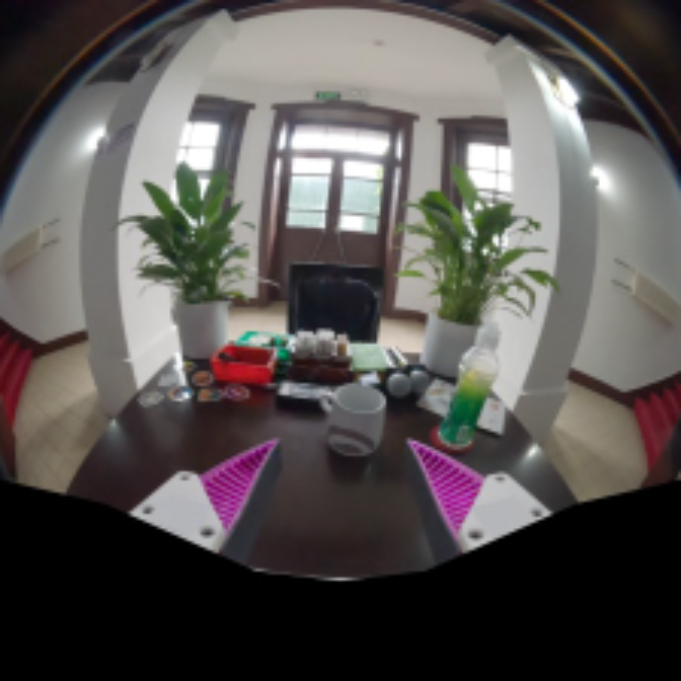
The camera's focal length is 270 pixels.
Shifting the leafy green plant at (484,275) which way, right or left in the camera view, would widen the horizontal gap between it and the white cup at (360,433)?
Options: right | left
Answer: right
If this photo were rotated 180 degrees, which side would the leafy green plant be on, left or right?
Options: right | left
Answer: left
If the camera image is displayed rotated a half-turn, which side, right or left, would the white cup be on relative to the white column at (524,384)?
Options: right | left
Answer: right
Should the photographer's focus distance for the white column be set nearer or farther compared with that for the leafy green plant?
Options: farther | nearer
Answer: farther
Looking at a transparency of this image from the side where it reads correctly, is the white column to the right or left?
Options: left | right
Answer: right
